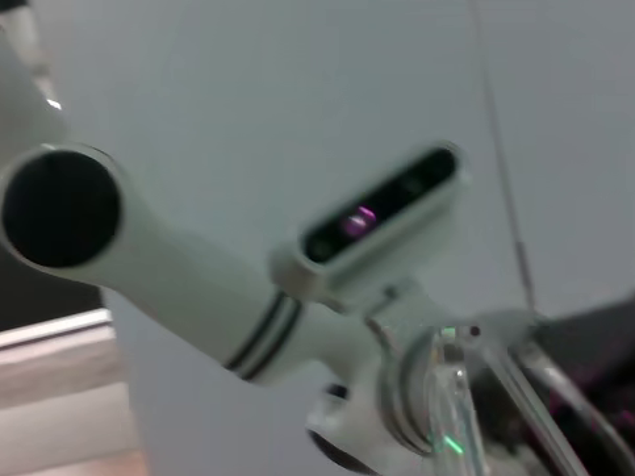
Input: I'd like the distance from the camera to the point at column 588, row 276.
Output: I'd say 71 centimeters.
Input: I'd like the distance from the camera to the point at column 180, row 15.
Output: I'd say 74 centimeters.
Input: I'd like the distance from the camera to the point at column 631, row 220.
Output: I'd say 70 centimeters.
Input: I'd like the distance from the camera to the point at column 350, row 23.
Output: I'd say 72 centimeters.
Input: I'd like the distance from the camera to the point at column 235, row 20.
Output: I'd say 73 centimeters.
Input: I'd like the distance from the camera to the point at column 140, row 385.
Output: I'd say 77 centimeters.
